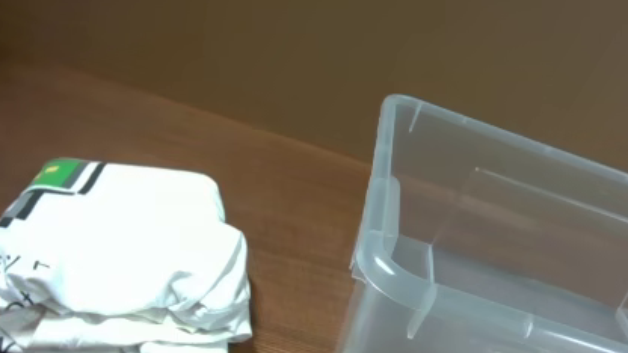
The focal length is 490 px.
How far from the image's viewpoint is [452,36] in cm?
53.6

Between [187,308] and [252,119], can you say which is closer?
[187,308]

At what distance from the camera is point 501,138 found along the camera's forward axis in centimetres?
41.9

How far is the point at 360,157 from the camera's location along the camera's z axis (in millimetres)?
618

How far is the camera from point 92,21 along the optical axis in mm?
596

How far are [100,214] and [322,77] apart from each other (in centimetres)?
32.1

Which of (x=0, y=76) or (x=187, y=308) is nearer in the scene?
(x=187, y=308)

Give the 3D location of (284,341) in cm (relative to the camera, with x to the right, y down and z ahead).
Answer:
(-1.9, 11.1, 32.4)

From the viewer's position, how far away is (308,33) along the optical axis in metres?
0.561

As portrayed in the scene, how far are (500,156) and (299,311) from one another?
0.728ft

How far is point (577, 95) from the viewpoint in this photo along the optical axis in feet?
1.779

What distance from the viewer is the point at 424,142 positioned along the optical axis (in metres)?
0.430

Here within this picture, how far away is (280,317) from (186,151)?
0.795ft

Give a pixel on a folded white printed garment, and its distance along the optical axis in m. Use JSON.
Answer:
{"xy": [113, 252], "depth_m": 0.308}

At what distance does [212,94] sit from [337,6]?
0.604ft

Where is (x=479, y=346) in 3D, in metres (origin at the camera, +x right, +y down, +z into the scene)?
(0.073, 0.075, 0.208)

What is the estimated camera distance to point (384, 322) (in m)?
0.216

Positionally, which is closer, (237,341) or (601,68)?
(237,341)
